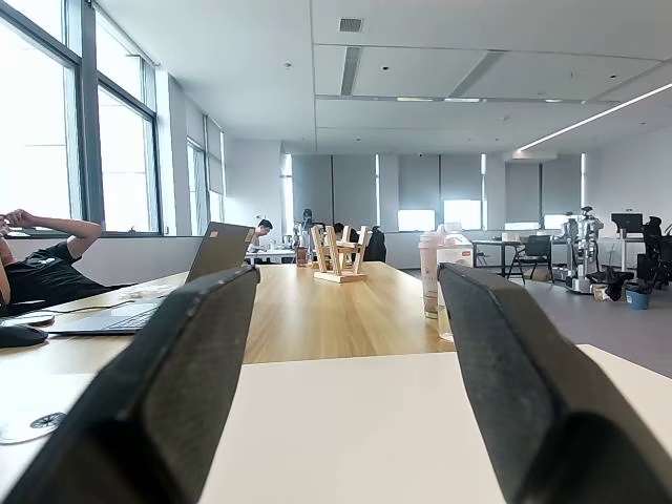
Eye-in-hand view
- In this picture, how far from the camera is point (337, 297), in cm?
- 91.3cm from the camera.
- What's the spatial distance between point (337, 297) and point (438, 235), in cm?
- About 39.5cm, straight-line.
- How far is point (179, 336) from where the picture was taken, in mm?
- Approximately 63mm.
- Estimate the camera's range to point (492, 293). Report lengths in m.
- The depth is 0.069m.
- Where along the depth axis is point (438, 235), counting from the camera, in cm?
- Depth: 60.1cm.
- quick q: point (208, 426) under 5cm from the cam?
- no
